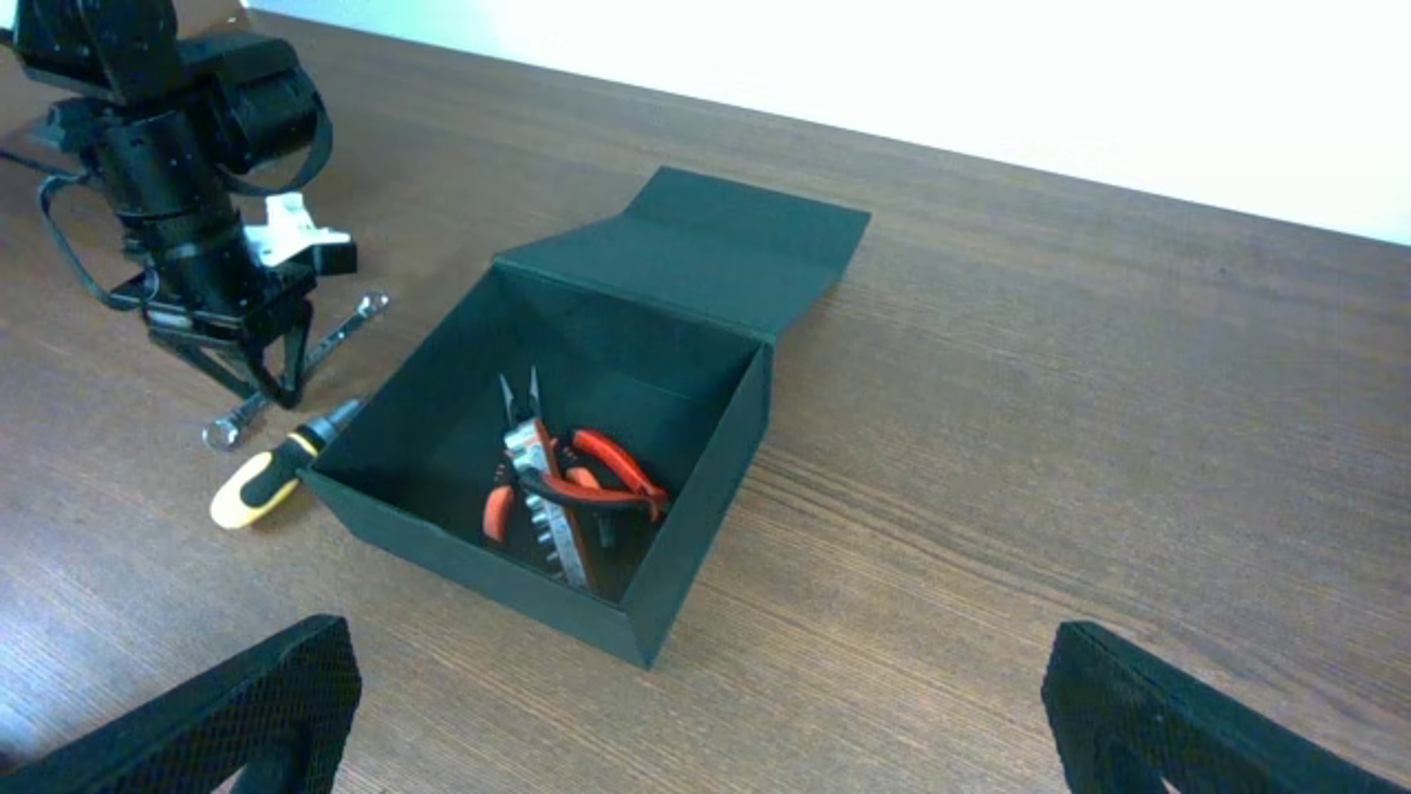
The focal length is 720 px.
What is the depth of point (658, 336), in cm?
46.1
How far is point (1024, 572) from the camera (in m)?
0.409
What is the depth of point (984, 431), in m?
0.471
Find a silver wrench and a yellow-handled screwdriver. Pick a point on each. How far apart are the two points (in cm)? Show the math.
Silver wrench: at (223, 433), depth ≈ 49.7 cm
Yellow-handled screwdriver: at (261, 484), depth ≈ 43.8 cm
Difference in the image plane ≈ 6.9 cm
Depth difference = 49.7 − 43.8 = 5.9 cm
Distance = √(difference in the image plane² + depth difference²) = √(6.9² + 5.9²) = 9.1 cm
